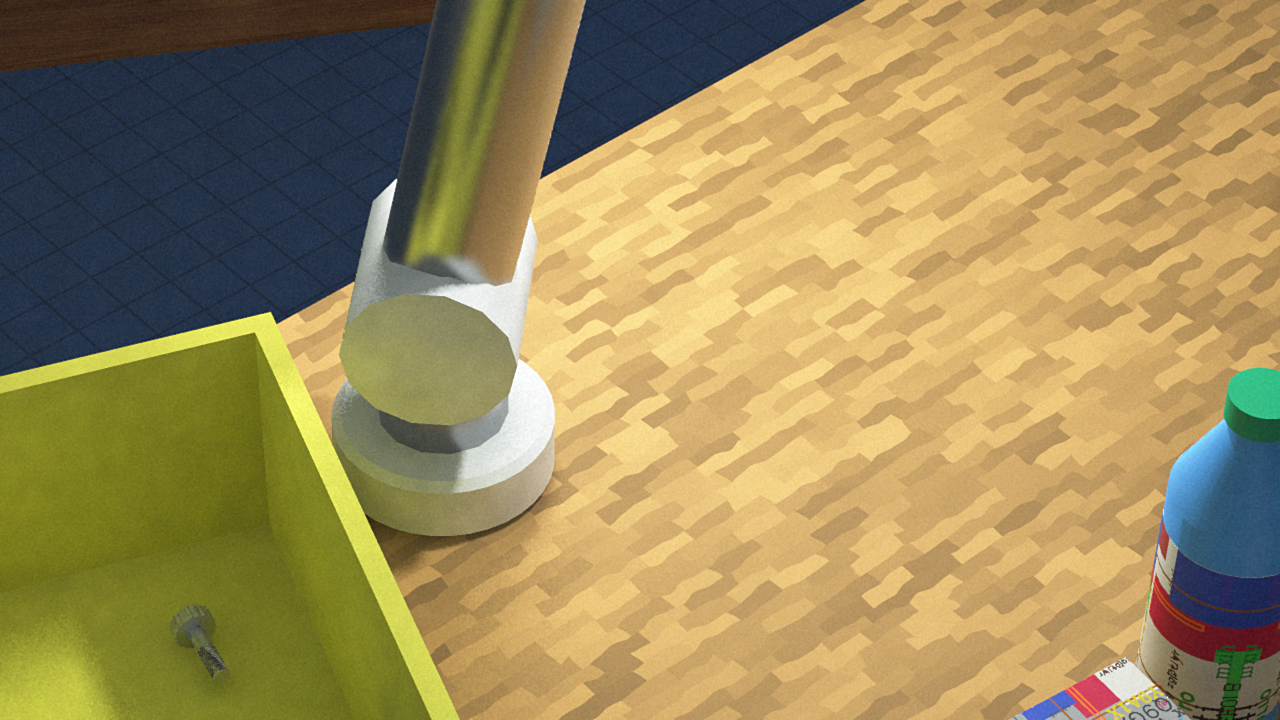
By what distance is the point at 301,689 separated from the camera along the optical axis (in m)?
1.47

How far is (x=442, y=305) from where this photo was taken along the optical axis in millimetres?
1457

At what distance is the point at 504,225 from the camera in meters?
1.45

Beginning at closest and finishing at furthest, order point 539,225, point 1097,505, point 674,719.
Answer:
point 674,719, point 1097,505, point 539,225

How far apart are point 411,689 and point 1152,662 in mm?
329

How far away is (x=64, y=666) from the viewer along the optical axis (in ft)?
4.85

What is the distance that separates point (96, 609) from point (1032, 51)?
2.012ft

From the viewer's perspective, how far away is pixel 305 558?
58.26 inches

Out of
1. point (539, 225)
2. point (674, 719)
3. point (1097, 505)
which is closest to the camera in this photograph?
point (674, 719)

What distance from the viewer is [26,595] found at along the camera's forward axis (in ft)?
4.95

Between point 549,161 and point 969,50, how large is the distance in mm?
1361

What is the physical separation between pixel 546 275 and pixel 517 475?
0.566 feet

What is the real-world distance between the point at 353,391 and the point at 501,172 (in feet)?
0.60

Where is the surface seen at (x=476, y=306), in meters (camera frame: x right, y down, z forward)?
(-0.070, -0.023, 1.458)

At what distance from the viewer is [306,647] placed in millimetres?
1490

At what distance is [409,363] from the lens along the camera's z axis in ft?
4.86

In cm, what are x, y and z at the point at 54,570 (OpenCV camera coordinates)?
(-26.0, 9.3, 151.4)

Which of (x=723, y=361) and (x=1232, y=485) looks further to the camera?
(x=723, y=361)

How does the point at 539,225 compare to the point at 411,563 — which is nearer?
the point at 411,563

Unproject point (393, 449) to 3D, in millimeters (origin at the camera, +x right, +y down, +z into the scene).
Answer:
(-111, 40, 1537)

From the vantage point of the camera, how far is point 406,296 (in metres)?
1.46

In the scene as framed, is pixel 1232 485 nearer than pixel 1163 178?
Yes

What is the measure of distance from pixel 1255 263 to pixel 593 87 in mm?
1594
